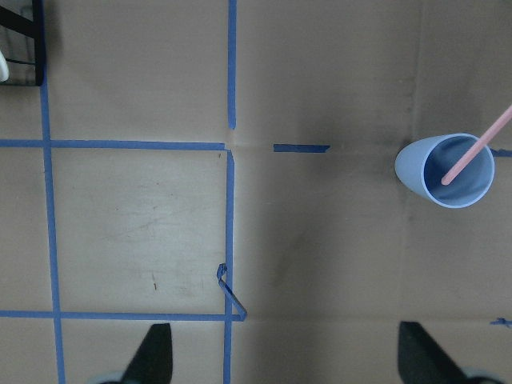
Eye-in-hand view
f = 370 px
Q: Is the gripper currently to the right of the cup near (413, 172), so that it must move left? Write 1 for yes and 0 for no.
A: 0
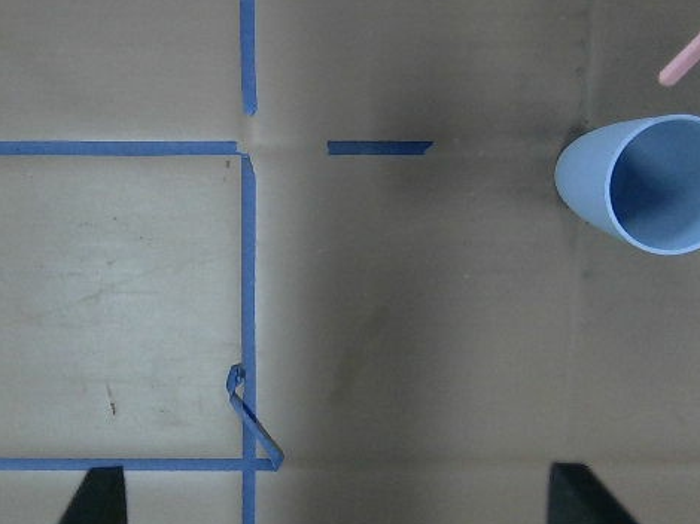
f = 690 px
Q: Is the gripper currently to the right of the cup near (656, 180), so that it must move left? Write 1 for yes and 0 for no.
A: 0
